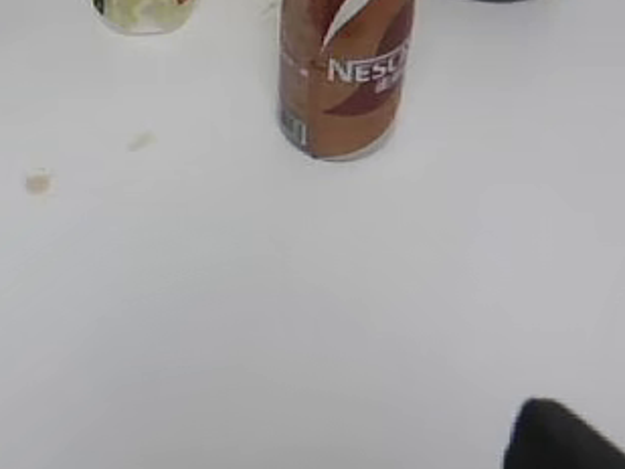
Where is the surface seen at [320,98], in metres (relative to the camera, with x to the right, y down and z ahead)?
(0.003, -0.058, 0.427)

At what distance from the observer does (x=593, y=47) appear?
508 mm

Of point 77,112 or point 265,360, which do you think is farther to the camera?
point 77,112

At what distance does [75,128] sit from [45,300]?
9.8 cm

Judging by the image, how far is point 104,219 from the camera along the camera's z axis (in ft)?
1.42

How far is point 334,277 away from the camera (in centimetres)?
41.7

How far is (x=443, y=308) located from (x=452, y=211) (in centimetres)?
5.2

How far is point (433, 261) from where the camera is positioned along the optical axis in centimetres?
42.4

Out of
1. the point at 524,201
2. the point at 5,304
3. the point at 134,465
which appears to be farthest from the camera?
the point at 524,201

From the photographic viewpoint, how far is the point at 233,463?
0.36 metres

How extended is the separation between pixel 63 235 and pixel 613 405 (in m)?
0.23

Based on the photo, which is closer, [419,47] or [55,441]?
[55,441]

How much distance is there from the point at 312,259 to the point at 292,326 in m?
0.04

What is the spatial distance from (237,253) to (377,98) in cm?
9.0

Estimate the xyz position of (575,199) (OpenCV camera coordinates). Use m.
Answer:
(0.116, -0.015, 0.448)

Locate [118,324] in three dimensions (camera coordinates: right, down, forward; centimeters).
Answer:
(-7.9, 3.7, 39.9)

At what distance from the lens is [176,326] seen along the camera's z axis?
1.310 ft

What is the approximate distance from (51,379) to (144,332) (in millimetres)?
41

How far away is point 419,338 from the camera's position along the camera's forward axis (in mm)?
401

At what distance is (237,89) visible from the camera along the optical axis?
1.589 ft

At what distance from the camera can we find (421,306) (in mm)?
410

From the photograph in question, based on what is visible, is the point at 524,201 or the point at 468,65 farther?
the point at 468,65

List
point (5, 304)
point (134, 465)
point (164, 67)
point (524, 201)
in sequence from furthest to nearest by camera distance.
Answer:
point (164, 67) > point (524, 201) > point (5, 304) > point (134, 465)
